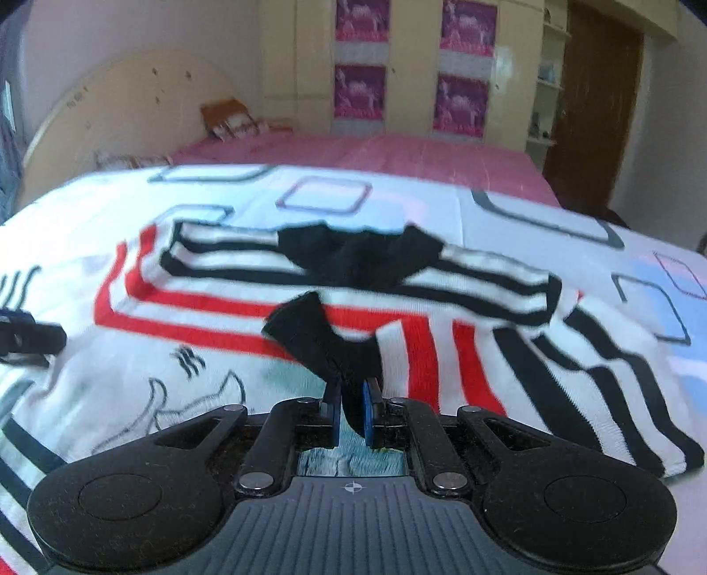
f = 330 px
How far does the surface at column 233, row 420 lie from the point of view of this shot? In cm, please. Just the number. 7.9
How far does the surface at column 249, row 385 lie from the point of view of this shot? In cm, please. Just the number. 18.0
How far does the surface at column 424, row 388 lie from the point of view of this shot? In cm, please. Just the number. 18.1
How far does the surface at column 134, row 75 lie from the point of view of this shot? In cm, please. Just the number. 96.7
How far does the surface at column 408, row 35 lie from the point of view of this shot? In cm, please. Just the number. 170.7
